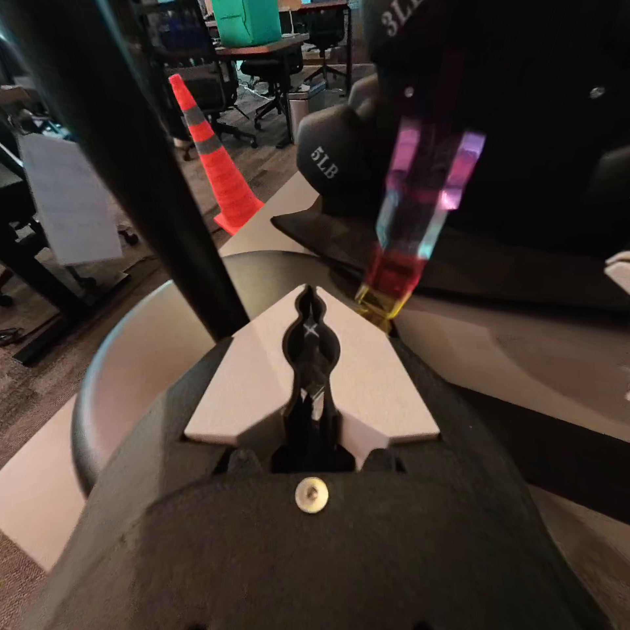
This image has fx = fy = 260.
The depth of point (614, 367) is twenty centimetres.
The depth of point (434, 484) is six centimetres.
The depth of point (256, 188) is one hundred ninety-nine centimetres.
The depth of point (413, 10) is seventeen centimetres.
